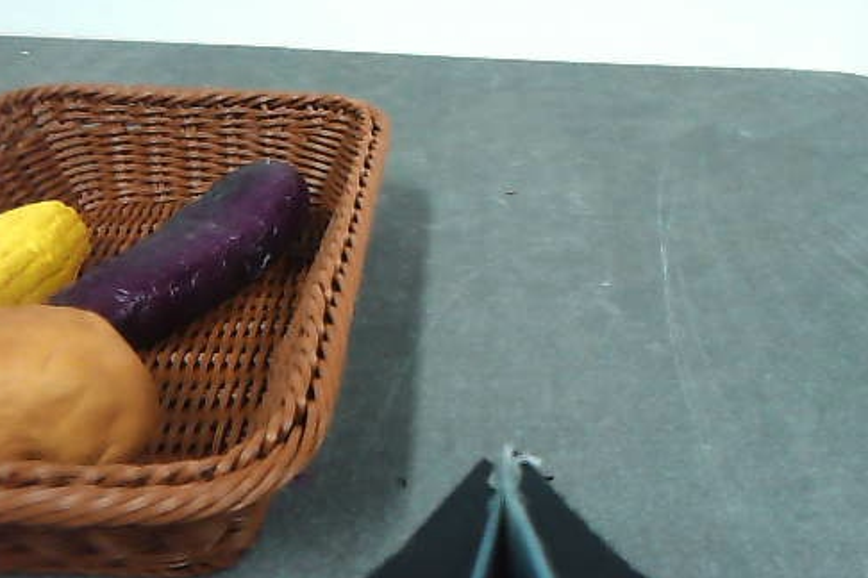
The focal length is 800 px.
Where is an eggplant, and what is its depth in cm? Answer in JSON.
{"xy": [222, 238], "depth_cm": 33.2}
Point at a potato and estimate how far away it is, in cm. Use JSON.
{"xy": [31, 380], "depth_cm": 21.9}
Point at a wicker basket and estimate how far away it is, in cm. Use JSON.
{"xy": [250, 377], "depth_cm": 31.8}
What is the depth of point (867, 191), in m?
0.528
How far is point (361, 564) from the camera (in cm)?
26.1
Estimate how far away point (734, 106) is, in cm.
65.6
